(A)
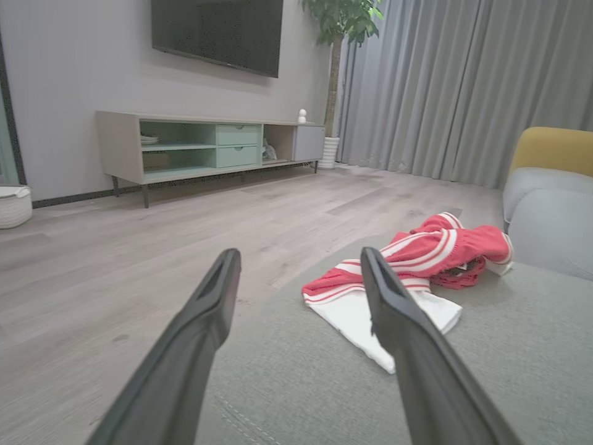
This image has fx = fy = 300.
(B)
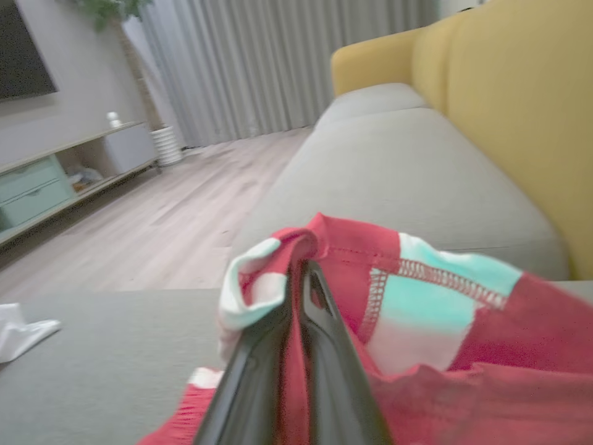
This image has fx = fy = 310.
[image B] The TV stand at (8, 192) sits 175 centimeters from the camera.
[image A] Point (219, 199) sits 208 centimeters from the camera.
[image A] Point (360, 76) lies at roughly 387 centimeters from the camera.
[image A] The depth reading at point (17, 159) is 151 centimeters.
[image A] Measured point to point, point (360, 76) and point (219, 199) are 281 centimeters apart.
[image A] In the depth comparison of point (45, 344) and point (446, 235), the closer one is point (446, 235).
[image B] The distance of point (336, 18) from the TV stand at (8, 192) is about 308 centimeters.
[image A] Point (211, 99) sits 240 centimeters from the camera.
